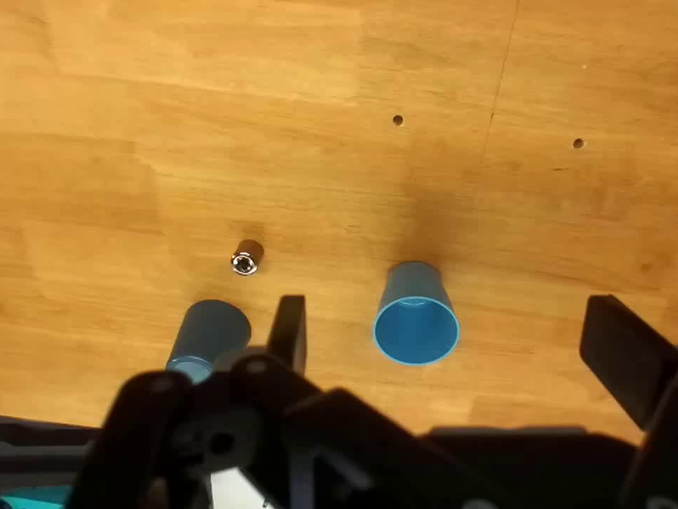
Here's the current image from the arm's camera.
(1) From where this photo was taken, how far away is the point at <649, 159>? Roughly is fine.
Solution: 44 centimetres
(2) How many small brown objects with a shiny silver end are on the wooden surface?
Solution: Just one
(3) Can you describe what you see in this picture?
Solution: Your dark gripper is over a wooden surface with bluish cups and a small brown and silver object on it.
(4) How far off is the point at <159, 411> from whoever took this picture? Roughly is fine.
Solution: 10 centimetres
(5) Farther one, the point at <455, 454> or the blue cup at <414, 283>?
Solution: the blue cup at <414, 283>
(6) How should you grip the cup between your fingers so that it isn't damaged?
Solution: Gently, without squeezing hard
